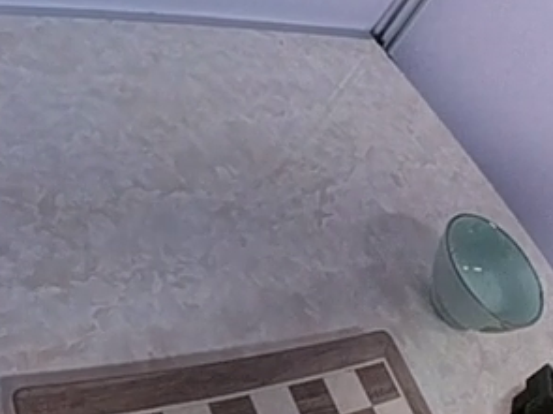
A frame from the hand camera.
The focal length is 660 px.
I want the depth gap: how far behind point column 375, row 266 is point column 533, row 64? About 238mm.
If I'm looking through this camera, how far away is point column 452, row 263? About 539mm.
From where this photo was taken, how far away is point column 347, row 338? About 480mm.
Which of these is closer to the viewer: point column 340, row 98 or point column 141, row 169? Point column 141, row 169.
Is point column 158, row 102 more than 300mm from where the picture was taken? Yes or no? Yes.
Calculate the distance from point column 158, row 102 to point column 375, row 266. About 244mm.
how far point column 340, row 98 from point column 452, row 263 About 282mm.
